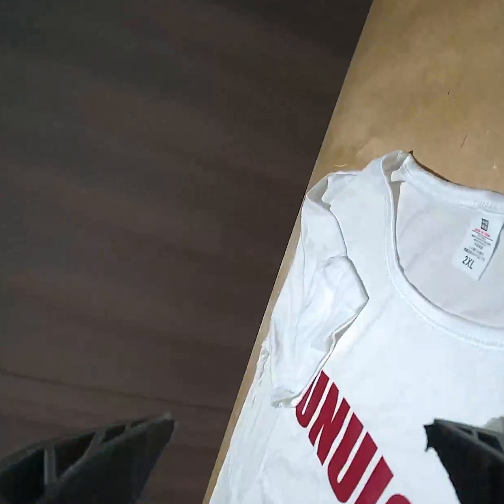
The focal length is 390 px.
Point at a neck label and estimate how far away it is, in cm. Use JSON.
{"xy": [479, 247], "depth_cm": 20.4}
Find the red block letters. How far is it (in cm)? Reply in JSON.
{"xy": [353, 485], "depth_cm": 26.3}
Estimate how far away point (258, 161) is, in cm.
93.0
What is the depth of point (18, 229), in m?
0.85
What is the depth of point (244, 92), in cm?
85.7
